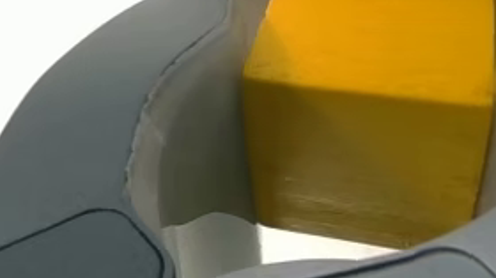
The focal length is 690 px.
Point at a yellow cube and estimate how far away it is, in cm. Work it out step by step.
Location: (369, 69)
Edge pixels: (243, 94), (491, 110)
Size in the image = sqrt((491 - 243)**2 + (110 - 94)**2) = 249 px
True size ~ 3.8 cm
Depth = focal length * true size / size in the image = 690 * 3.8 / 249 = 10.5 cm
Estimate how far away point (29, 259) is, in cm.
7.1
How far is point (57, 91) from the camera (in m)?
0.09
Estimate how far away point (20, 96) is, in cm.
20.3
